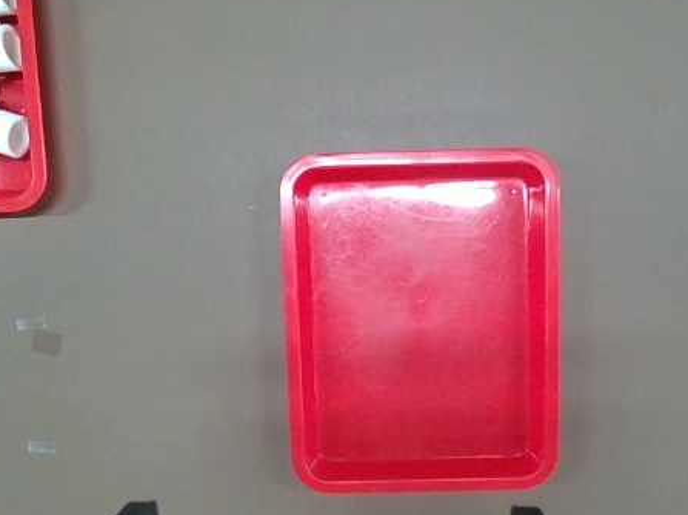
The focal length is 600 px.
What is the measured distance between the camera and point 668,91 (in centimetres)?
57.1

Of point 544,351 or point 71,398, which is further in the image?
point 71,398

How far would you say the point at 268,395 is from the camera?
2.002 ft

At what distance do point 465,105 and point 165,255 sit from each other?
0.33 metres

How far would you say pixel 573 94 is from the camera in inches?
22.76

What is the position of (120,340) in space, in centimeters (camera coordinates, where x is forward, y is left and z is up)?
(62.1, 22.9, -8.6)

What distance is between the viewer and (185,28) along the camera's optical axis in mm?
607

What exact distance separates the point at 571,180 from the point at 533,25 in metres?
0.15

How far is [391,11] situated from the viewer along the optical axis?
0.59m

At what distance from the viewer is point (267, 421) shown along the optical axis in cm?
61.1

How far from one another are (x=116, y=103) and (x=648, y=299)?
565mm

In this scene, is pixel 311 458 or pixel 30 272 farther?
pixel 30 272

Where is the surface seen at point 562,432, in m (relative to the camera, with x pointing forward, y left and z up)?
(0.586, -0.224, -0.180)

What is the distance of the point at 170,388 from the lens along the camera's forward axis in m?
0.62

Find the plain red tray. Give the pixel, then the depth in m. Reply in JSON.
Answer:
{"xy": [422, 317], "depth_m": 0.594}

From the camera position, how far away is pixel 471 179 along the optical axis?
58.5cm

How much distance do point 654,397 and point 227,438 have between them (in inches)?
17.41
